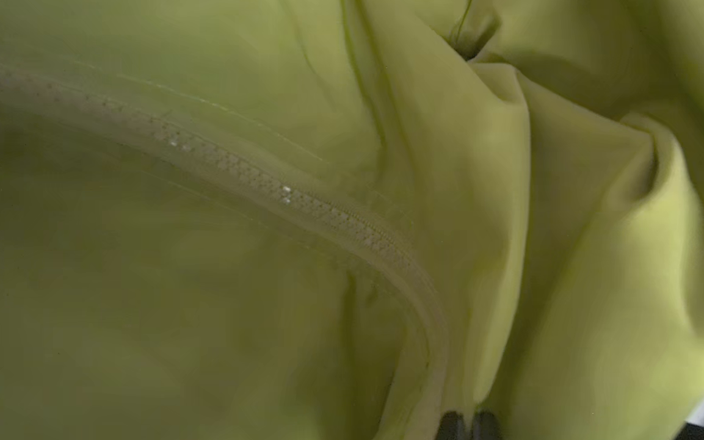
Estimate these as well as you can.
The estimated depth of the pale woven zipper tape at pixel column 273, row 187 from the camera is 0.13 m.
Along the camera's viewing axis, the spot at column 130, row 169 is 0.13 m out.
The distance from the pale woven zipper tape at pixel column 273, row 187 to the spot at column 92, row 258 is 0.05 m.
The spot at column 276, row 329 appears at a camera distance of 0.14 m.
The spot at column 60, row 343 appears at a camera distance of 0.12 m.
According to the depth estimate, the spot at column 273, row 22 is 0.13 m from the camera.
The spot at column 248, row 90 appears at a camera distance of 0.13 m.
